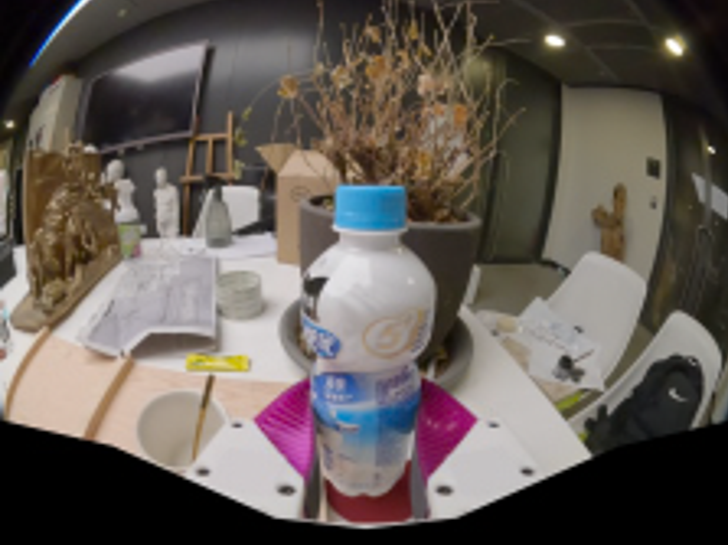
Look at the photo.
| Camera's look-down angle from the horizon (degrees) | 23 |
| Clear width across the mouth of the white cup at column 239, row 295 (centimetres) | 6.8 |
